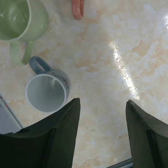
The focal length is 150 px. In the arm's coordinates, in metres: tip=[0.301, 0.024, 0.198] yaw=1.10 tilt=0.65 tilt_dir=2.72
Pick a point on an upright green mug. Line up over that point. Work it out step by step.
Upright green mug: at (10, 17)
Where the gripper would land: (104, 74)
Offset right in the image ≈ -0.189 m
Offset up in the image ≈ 0.115 m
Image right, in the arm's axes = (cos(yaw), sin(yaw)) = (cos(1.10), sin(1.10)) = (0.454, 0.891)
Image up, in the arm's axes = (-sin(yaw), cos(yaw)) = (-0.891, 0.454)
Move = offset right · image right + offset up · image up = -0.189 · (0.454, 0.891) + 0.115 · (-0.891, 0.454) = (-0.188, -0.116) m
New position = tip + move = (0.301, 0.024) + (-0.188, -0.116) = (0.113, -0.092) m
Length of the move = √((-0.188)² + (-0.116)²) = 0.221 m
Already lined up (within 0.02 m)? 0.221 ≥ 0.02, so no
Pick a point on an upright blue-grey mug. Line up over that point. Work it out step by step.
Upright blue-grey mug: at (48, 92)
Where the gripper would land: (104, 74)
Offset right in the image ≈ -0.108 m
Offset up in the image ≈ -0.029 m
Image right, in the arm's axes = (cos(yaw), sin(yaw)) = (cos(1.10), sin(1.10)) = (0.454, 0.891)
Image up, in the arm's axes = (-sin(yaw), cos(yaw)) = (-0.891, 0.454)
Move = offset right · image right + offset up · image up = -0.108 · (0.454, 0.891) + (-0.029) · (-0.891, 0.454) = (-0.023, -0.109) m
New position = tip + move = (0.301, 0.024) + (-0.023, -0.109) = (0.278, -0.085) m
Length of the move = √((-0.023)² + (-0.109)²) = 0.111 m
Already lined up (within 0.02 m)? 0.111 ≥ 0.02, so no
